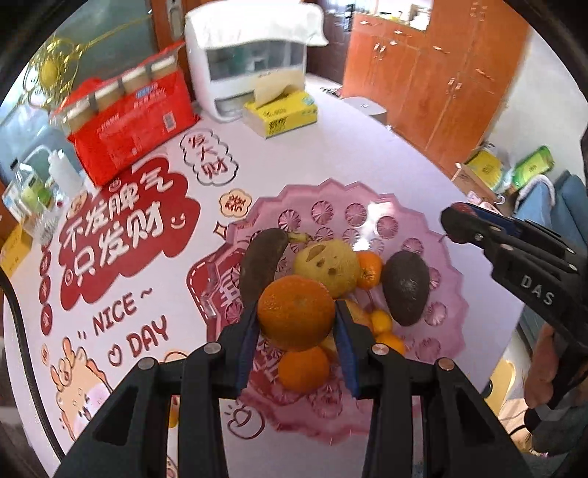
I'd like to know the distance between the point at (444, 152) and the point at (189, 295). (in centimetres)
185 centimetres

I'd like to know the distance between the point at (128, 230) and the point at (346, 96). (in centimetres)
224 centimetres

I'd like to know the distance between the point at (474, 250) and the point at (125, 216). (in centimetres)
62 centimetres

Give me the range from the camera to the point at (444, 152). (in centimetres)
132 centimetres

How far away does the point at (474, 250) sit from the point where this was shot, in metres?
0.31 metres

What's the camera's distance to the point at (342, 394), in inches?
7 inches

